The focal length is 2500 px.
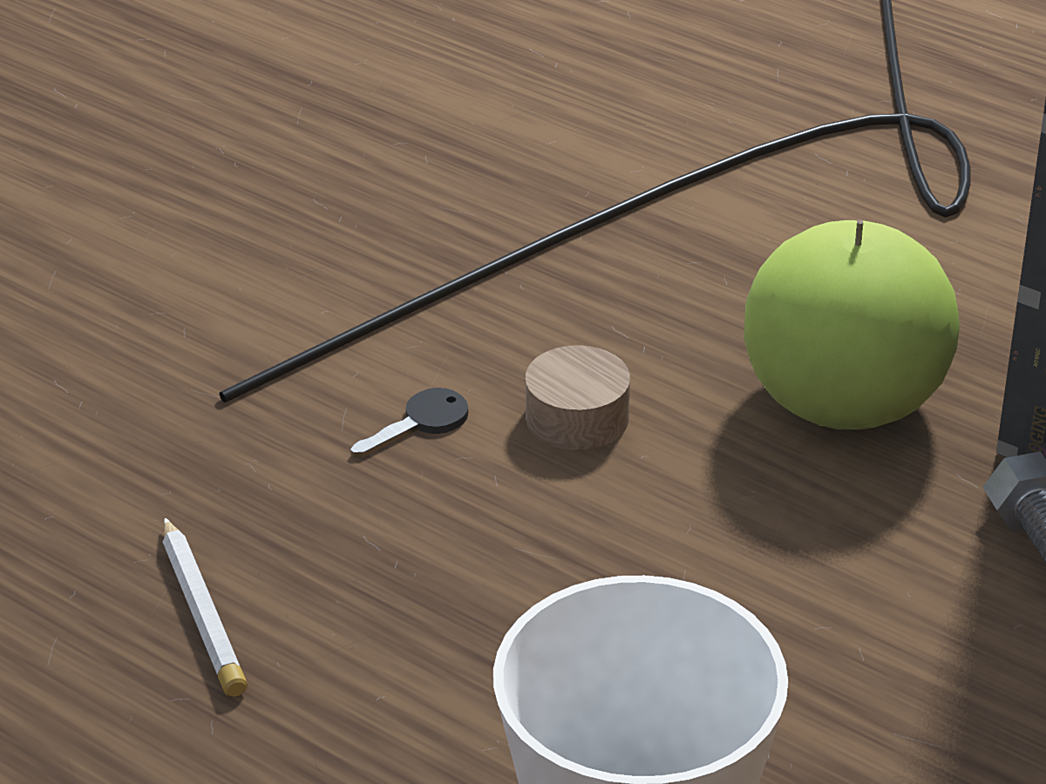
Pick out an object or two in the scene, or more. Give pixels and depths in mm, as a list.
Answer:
- pencil (204, 611): 886 mm
- key (420, 416): 979 mm

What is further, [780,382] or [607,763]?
[780,382]

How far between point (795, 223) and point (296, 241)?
21.7 centimetres

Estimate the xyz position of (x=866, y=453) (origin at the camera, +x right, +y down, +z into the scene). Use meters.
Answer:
(0.132, 0.024, 0.964)

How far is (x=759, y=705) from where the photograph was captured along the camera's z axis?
2.536ft

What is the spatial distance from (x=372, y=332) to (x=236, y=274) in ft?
0.239

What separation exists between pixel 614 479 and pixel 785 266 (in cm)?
10.4

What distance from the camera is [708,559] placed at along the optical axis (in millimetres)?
917

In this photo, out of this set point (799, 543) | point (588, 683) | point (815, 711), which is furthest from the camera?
point (799, 543)

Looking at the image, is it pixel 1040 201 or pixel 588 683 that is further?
pixel 1040 201

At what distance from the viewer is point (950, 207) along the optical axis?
3.570 feet

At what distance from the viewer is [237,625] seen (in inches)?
35.13

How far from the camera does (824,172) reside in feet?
3.673

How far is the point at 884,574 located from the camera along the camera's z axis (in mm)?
910

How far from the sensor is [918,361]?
36.75 inches

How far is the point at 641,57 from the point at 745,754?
0.539 meters

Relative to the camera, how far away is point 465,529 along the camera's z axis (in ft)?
3.057

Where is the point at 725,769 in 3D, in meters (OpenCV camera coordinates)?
(0.059, 0.110, 0.728)
